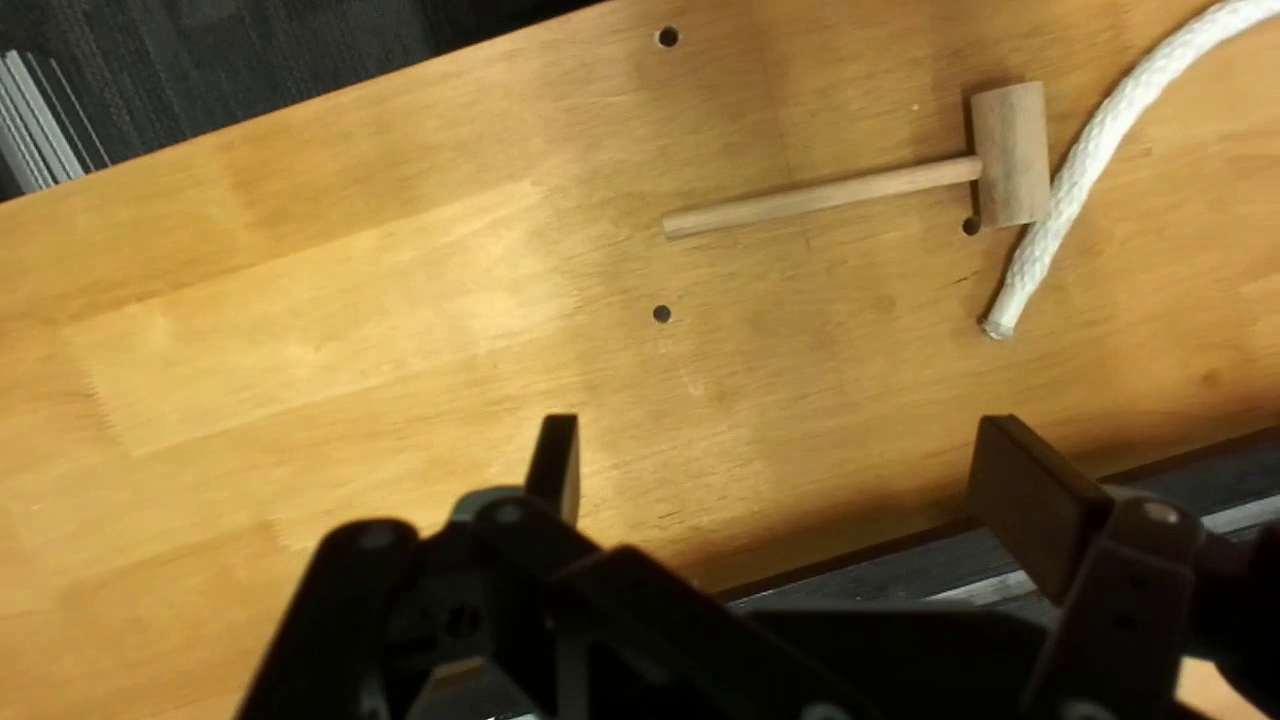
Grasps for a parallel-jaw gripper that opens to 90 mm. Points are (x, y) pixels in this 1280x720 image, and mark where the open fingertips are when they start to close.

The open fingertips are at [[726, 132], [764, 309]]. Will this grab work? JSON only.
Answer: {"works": false, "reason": "slips"}

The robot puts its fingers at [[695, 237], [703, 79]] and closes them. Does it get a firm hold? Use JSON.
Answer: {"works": false, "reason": "off_balance"}

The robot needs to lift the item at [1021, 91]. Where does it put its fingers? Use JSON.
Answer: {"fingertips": [[887, 127], [915, 233]]}

